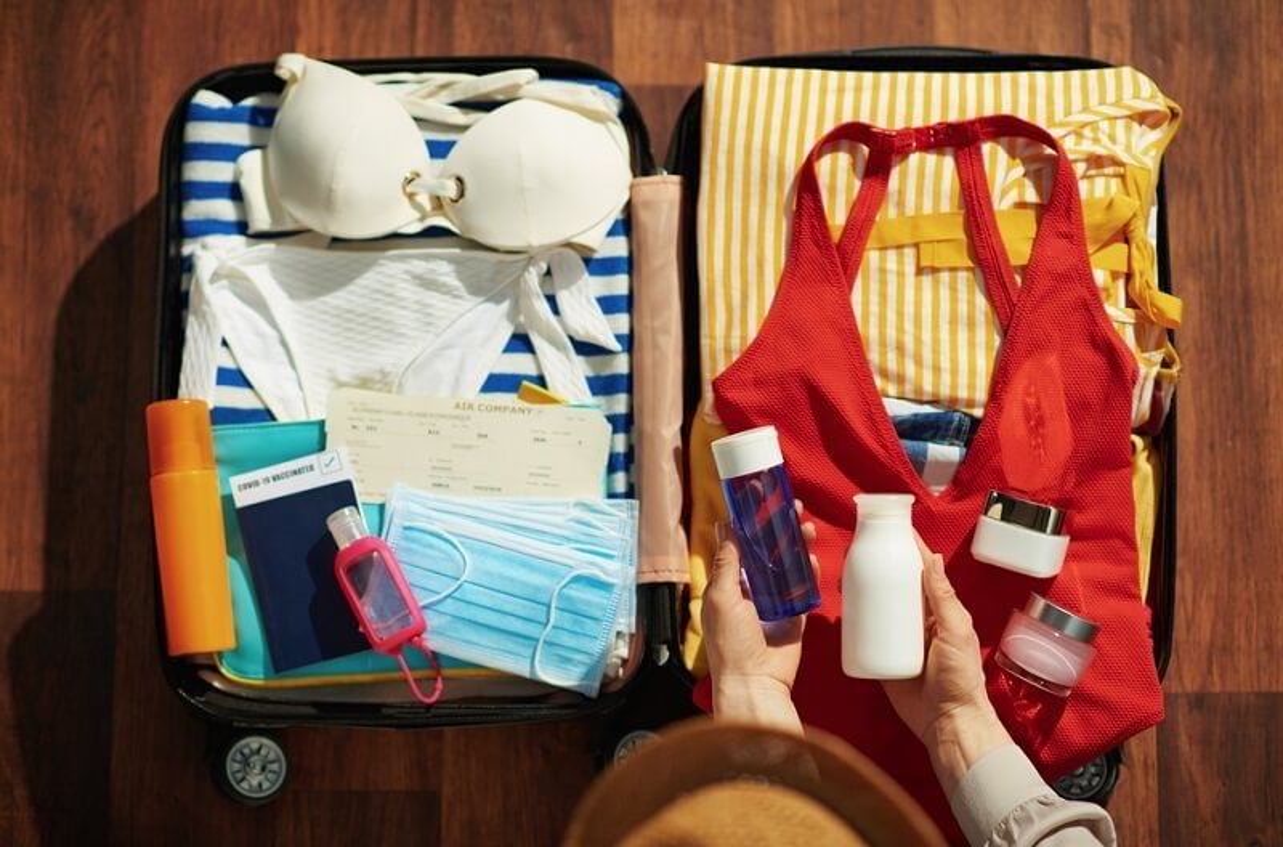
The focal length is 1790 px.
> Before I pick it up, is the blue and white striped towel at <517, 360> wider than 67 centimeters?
no
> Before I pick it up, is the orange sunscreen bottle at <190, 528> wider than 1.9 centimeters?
yes
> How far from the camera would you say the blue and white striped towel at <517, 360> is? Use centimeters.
121.4
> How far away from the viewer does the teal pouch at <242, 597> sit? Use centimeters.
119.1
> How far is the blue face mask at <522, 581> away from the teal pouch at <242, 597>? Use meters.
0.186
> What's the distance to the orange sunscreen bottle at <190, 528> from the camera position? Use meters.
1.166
